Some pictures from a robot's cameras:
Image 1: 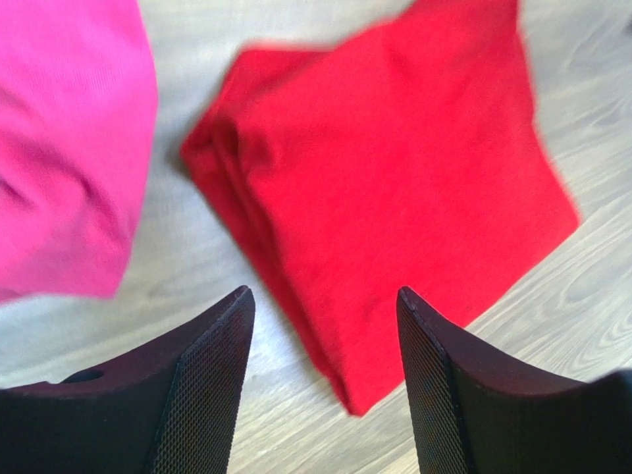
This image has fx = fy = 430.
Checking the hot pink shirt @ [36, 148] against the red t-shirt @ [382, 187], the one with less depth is the hot pink shirt.
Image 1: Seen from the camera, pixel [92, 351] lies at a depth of 21.3 cm.
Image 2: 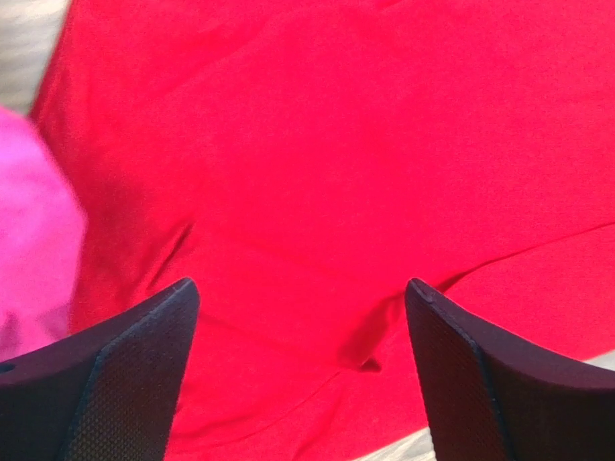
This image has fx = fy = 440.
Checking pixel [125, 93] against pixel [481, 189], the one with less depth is pixel [125, 93].
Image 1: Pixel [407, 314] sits 12.0 cm from the camera.
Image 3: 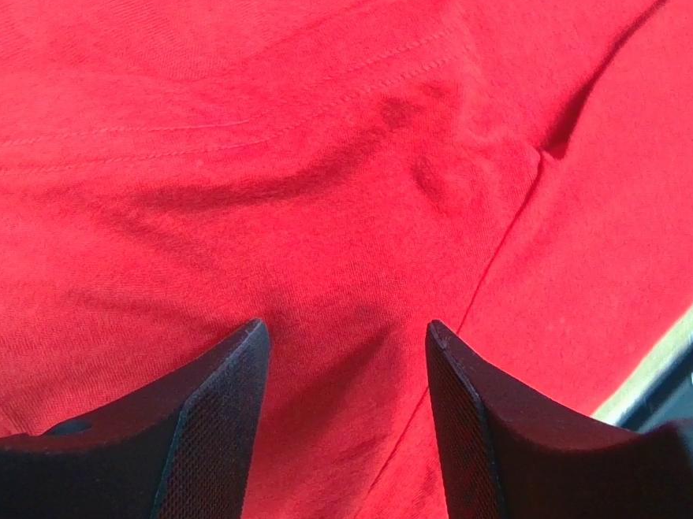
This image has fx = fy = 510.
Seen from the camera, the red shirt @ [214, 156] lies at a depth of 14.7 cm.
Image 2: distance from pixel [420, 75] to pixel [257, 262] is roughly 18.4 cm
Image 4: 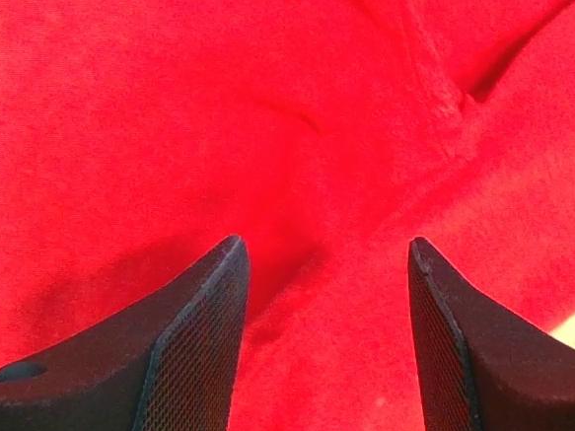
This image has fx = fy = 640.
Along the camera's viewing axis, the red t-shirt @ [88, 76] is 15.5 cm out.
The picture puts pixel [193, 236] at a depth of 17.6 cm.
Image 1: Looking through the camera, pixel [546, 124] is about 35.6 cm away.
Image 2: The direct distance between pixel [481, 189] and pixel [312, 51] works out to 16.9 cm.
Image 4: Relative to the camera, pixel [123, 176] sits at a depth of 16.5 cm.
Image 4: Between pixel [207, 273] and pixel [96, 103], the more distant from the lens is pixel [96, 103].
